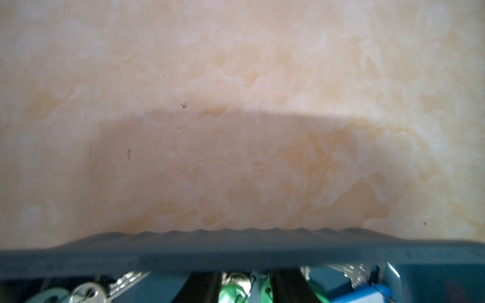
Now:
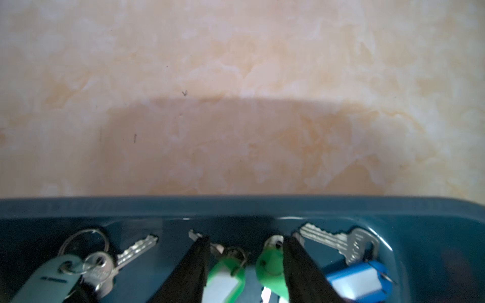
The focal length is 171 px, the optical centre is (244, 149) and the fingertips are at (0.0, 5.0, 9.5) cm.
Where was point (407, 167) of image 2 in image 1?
[411, 186]
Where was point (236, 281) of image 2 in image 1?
out of view
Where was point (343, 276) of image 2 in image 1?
[349, 301]
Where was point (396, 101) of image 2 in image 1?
[402, 118]
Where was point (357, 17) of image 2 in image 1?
[363, 29]
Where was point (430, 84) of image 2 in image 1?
[434, 101]
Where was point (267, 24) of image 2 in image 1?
[272, 33]
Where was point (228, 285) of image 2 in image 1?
out of view
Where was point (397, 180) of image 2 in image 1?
[402, 199]
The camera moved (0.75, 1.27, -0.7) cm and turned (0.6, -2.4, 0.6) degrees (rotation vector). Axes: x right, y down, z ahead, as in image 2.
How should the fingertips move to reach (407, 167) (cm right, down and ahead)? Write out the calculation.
In image 1: (411, 186)
Lens distortion: small, but non-square pixels can throw off triangulation
Estimated depth ≈ 12.7 cm
Right of the camera = (x - centre x) * depth / focal length = (407 - 244) * 12.7 / 171 = 12.1 cm
Down from the camera = (y - centre y) * depth / focal length = (167 - 149) * 12.7 / 171 = 1.3 cm
Offset = (right, down, depth) - fingertips = (12.1, 1.3, 12.7) - (0.0, 5.0, 9.5) = (12.1, -3.7, 3.2) cm
Between the fingers? no
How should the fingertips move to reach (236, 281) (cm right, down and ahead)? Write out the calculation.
In image 1: out of view, so can't triangulate
Estimated depth ≈ 9.9 cm
Right of the camera ≈ -0.5 cm
Down from the camera ≈ 7.2 cm
Offset = (right, down, depth) - fingertips = (-0.5, 7.2, 9.9) - (0.0, 5.0, 9.5) = (-0.5, 2.2, 0.4) cm
Between the fingers? no
